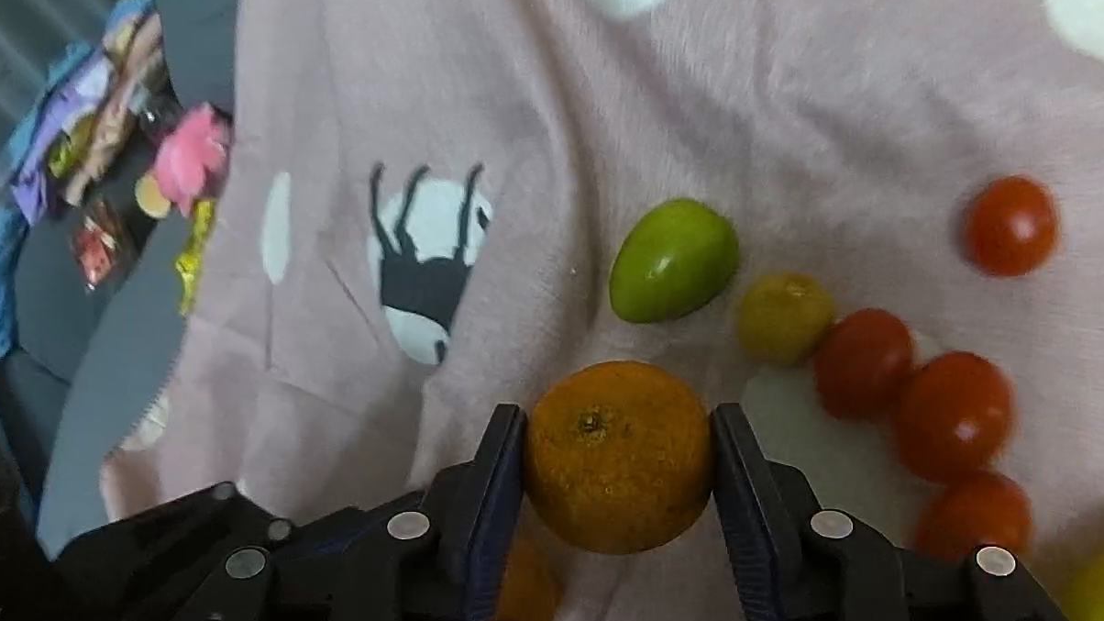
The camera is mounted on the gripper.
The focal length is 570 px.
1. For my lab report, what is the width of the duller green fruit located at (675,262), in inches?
Around 1.3 in across.
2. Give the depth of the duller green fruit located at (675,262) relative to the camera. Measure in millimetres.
Looks like 167 mm.
